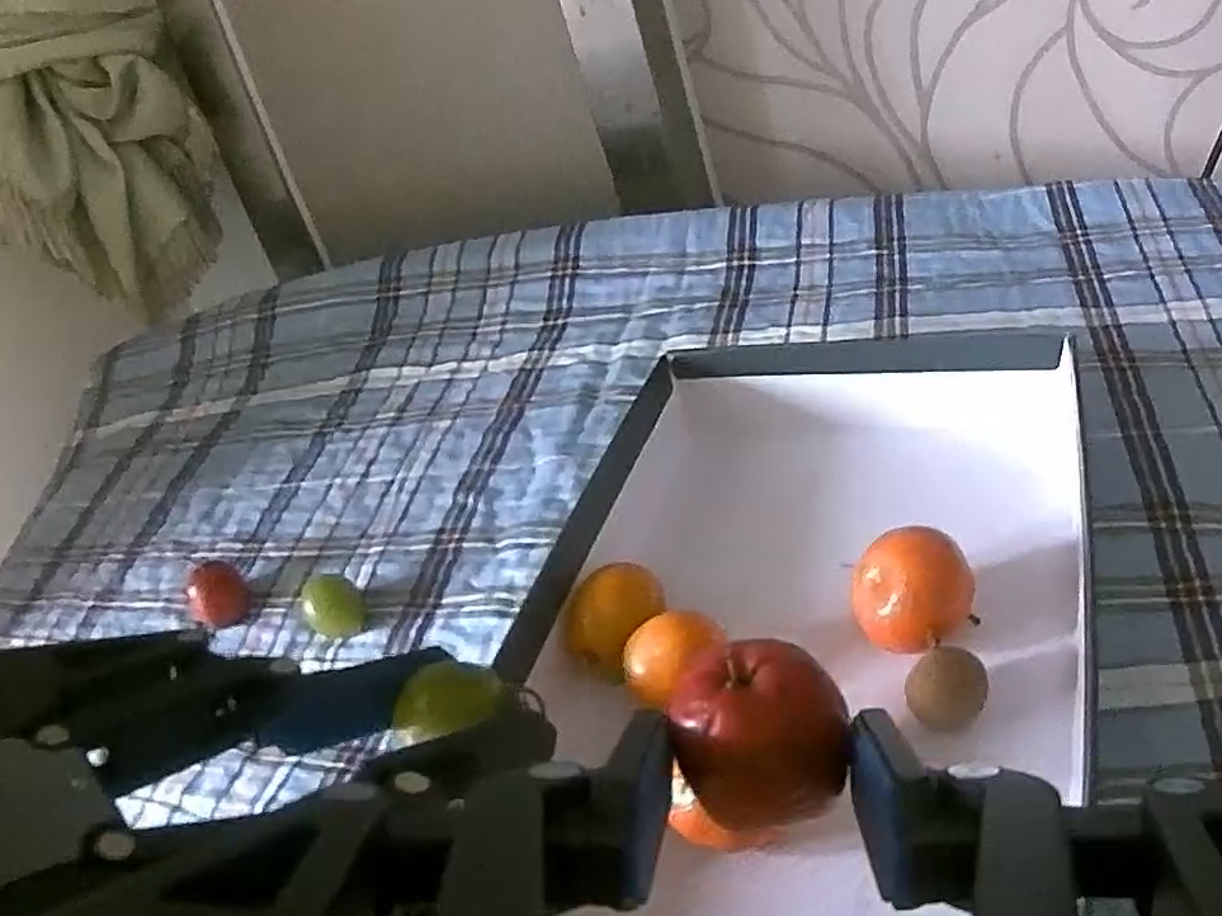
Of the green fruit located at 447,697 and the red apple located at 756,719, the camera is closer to the red apple.
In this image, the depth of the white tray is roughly 38.1 centimeters.
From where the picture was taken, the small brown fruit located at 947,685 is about 26.0 centimeters away.
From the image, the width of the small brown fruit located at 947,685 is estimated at 2.4 centimeters.
